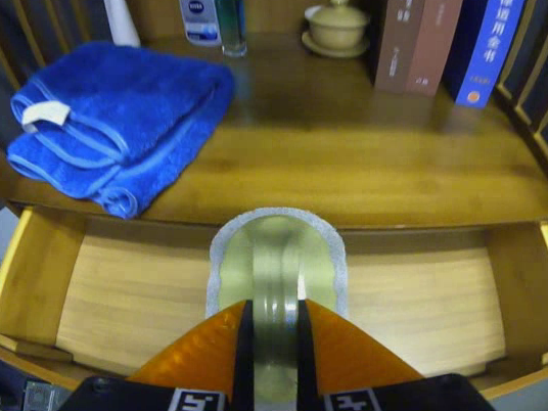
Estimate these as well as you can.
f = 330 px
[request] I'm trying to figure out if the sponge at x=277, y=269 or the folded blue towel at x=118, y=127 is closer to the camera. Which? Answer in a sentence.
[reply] Comparing the sponge at x=277, y=269 with the folded blue towel at x=118, y=127, the nearer to the camera is the sponge.
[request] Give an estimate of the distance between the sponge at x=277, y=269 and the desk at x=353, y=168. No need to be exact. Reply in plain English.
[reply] Straight-line distance, the sponge at x=277, y=269 to the desk at x=353, y=168: 152 mm.
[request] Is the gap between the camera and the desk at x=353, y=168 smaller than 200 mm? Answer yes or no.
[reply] No
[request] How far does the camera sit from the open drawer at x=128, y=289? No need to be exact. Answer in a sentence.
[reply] The open drawer at x=128, y=289 appears at a camera distance of 328 mm.
